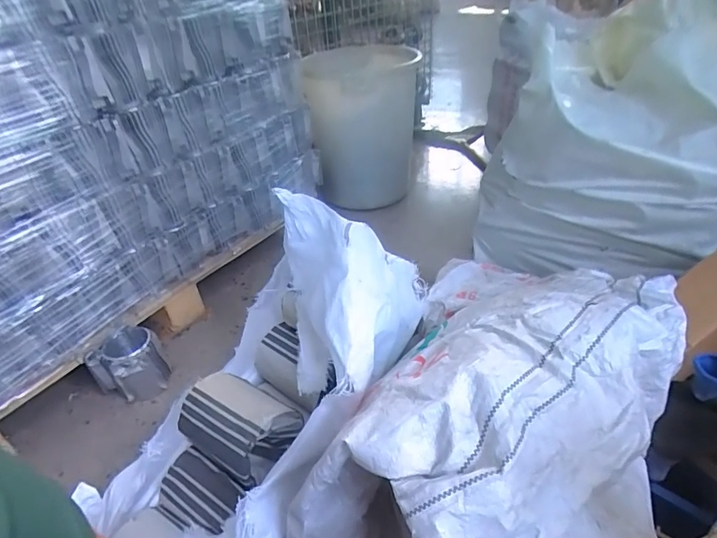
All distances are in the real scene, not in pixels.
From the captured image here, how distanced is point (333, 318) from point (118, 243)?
57.8cm

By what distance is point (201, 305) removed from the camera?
3.852ft

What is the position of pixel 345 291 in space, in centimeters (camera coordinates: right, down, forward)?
(-1.8, 3.3, 65.1)

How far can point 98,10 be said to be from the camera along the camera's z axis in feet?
2.781

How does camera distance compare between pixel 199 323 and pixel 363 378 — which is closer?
pixel 363 378

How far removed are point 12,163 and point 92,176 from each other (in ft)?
0.432

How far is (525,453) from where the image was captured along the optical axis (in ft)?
1.401

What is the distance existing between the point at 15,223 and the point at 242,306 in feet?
1.787

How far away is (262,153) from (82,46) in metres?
0.445

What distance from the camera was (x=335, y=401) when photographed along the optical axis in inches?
24.40

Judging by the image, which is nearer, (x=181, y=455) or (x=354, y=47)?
(x=181, y=455)

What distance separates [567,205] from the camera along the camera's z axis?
0.938 m

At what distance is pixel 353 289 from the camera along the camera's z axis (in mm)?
658

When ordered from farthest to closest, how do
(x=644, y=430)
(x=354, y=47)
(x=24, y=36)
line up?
(x=354, y=47)
(x=24, y=36)
(x=644, y=430)

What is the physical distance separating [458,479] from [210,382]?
0.480 meters

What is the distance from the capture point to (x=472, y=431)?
44.4 centimetres

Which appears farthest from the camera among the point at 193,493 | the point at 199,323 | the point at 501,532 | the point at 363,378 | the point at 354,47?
the point at 354,47

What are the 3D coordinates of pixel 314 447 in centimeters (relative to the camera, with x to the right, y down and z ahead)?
(-6.1, 25.0, 62.9)

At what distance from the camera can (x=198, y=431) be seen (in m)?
0.701

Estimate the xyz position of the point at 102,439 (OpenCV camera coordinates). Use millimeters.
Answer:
(-528, 352, 923)

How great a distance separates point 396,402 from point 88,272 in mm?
733

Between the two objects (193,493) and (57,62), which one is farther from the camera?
(57,62)

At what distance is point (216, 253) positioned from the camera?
1.167m
